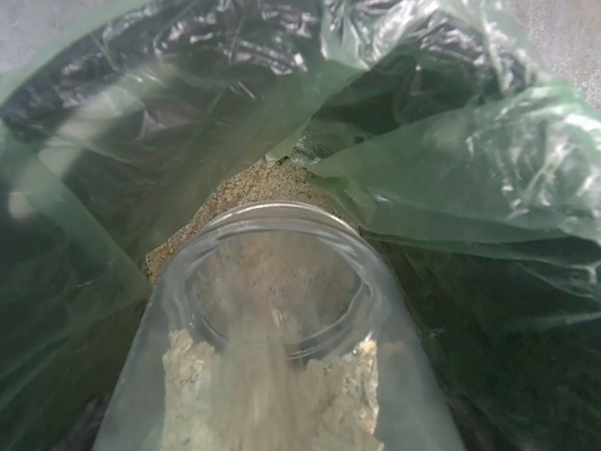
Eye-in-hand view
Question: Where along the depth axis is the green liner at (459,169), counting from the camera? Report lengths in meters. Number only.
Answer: 0.119

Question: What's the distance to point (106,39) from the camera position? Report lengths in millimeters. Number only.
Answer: 78

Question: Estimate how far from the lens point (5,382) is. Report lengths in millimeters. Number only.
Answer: 100

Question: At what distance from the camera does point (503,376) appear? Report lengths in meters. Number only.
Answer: 0.150

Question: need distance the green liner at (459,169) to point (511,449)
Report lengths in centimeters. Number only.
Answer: 7.3

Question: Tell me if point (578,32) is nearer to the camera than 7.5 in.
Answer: no

